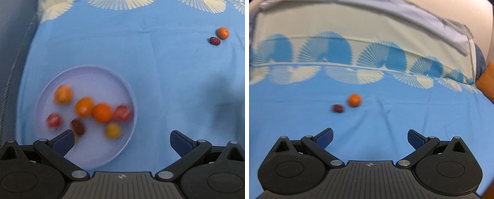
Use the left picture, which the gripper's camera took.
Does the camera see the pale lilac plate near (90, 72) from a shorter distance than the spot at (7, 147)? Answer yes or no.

No

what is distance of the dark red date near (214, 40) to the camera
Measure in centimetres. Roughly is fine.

32 centimetres

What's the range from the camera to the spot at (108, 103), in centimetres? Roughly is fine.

28 centimetres

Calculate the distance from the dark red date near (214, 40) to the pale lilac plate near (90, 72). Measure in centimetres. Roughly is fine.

34 centimetres

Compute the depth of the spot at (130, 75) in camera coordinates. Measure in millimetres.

311 millimetres

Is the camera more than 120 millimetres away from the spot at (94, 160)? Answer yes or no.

Yes

